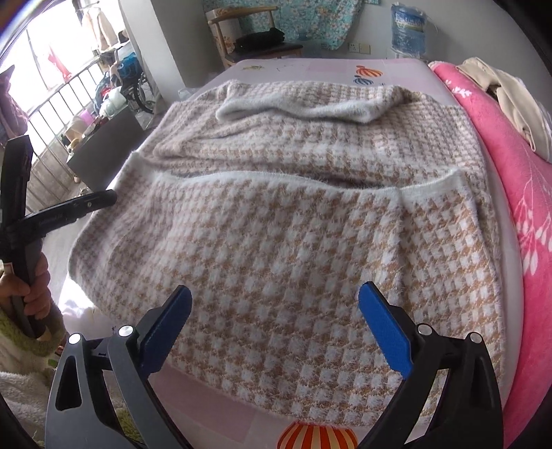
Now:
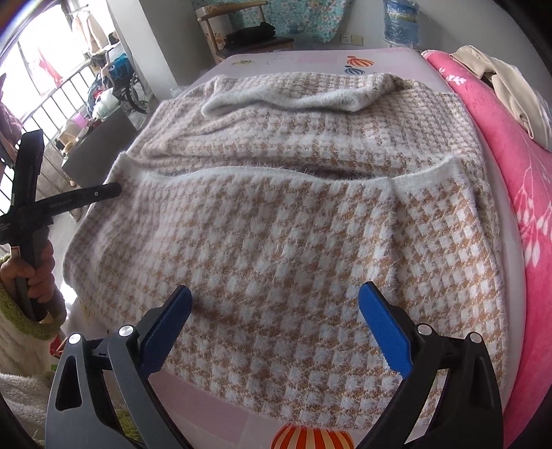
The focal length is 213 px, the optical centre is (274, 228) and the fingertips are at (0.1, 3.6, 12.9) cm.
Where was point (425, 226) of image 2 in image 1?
[430, 234]
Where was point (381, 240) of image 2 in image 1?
[389, 246]
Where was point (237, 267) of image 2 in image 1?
[255, 268]
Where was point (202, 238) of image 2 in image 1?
[220, 239]
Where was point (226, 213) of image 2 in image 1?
[243, 216]
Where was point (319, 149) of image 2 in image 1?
[332, 158]
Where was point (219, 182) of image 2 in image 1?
[237, 186]
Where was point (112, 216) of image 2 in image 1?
[122, 214]
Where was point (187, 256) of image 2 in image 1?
[204, 256]
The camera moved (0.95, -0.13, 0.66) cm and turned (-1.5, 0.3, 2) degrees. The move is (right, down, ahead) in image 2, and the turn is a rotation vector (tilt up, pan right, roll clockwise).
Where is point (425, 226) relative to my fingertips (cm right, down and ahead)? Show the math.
Same point in image 1: (430, 234)
Lens distortion: too large to triangulate
Depth ≈ 11.8 cm
Right of the camera ≈ 10.4 cm
Down from the camera ≈ -0.2 cm
From the fingertips = (right, down, depth) − fingertips = (10.4, -0.2, 11.8) − (0.1, 3.6, 12.9) = (10.3, -3.8, -1.1) cm
If I closed now, would that point be between the fingertips? no
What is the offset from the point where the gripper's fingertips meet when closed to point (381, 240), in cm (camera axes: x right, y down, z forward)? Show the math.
Same point in image 1: (389, 246)
Lens distortion: too large to triangulate
Depth ≈ 11.9 cm
Right of the camera ≈ 6.6 cm
Down from the camera ≈ 0.7 cm
From the fingertips = (right, down, depth) − fingertips = (6.6, 0.7, 11.9) − (0.1, 3.6, 12.9) = (6.5, -2.9, -1.0) cm
If I closed now, would that point be between the fingertips? no
